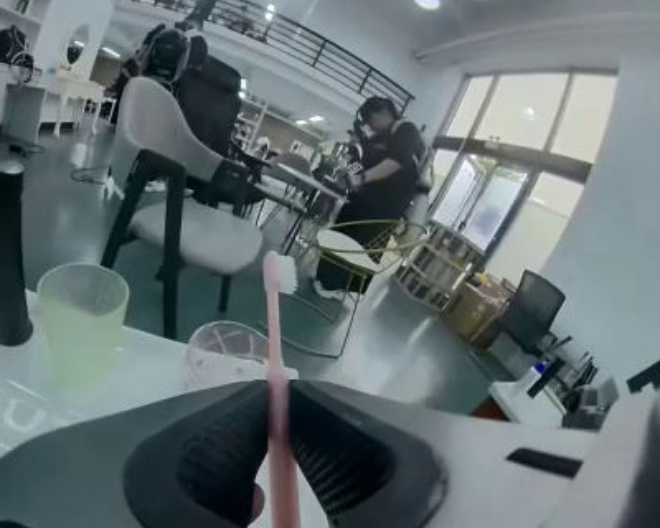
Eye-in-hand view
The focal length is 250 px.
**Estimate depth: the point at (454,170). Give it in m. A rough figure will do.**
4.9m

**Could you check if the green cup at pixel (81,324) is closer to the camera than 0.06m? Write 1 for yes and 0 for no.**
0

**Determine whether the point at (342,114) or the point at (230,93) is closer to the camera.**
the point at (230,93)

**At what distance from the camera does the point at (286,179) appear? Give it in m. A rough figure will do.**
1.5m

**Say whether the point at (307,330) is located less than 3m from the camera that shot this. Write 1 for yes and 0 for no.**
1

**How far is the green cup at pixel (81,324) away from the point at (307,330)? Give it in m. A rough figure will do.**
1.2m

